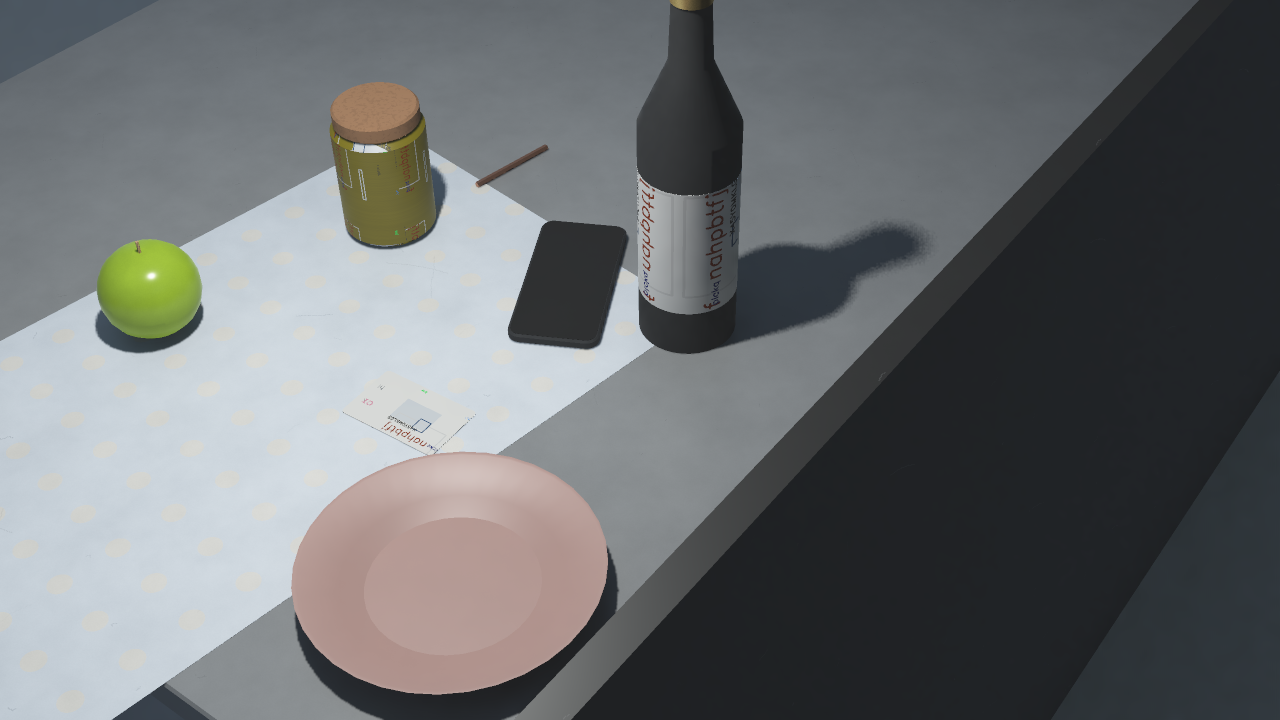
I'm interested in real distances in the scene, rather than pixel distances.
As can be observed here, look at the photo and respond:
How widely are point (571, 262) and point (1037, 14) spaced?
609mm

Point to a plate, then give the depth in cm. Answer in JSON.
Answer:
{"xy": [449, 573], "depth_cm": 105.4}

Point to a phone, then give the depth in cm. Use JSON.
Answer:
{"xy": [568, 285], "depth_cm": 126.9}

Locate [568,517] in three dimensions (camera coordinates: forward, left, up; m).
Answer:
(1.072, 0.048, -0.107)

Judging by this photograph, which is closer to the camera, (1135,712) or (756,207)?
(756,207)

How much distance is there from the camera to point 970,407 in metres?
1.006

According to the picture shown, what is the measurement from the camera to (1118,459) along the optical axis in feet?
4.904

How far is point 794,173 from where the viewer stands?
1394 mm

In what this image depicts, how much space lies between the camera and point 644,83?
1505 mm

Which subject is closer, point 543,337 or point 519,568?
point 519,568

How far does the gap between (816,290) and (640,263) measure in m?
0.164

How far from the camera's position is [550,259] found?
129.4 cm

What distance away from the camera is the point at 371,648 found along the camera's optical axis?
100.1cm

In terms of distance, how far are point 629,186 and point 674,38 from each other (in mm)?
325

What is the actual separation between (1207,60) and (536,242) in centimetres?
53.7

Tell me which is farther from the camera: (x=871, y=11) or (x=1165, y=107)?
(x=871, y=11)

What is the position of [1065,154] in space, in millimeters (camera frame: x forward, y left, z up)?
(999, -268, 130)

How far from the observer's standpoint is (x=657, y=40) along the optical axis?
156.3 cm

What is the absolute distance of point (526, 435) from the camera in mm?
1155
